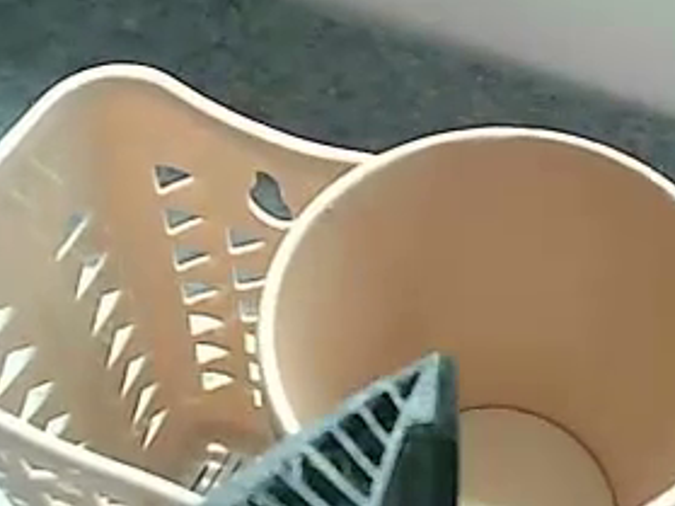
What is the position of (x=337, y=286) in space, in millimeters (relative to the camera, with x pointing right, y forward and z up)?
(0, 191, -6)

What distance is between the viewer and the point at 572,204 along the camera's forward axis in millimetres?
192

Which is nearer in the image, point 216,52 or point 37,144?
point 37,144

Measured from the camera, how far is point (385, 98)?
436 mm

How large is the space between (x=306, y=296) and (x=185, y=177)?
80mm

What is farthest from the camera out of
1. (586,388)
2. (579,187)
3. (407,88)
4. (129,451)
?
(407,88)

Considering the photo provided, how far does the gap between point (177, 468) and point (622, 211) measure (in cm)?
19.3

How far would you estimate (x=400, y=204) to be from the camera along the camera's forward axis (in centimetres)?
19.2

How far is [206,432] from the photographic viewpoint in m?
0.339

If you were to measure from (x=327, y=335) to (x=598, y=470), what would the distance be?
0.250ft

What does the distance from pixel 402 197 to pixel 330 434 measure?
0.082m

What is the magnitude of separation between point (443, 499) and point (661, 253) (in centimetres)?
8.1

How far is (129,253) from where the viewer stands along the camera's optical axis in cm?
26.7

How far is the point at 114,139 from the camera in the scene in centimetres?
23.8

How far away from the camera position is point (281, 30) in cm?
45.7

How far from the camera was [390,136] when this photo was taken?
42.5cm

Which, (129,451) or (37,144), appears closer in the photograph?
(37,144)

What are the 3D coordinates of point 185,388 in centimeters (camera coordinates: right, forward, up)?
(-4.2, 32.1, -3.8)

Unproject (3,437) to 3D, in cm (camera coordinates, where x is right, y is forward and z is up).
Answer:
(-5.6, 20.2, -3.1)

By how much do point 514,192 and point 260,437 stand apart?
16.5 centimetres

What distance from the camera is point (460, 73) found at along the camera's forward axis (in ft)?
1.454

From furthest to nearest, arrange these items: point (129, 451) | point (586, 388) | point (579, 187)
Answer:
point (129, 451) > point (586, 388) > point (579, 187)

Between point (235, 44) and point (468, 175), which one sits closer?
point (468, 175)
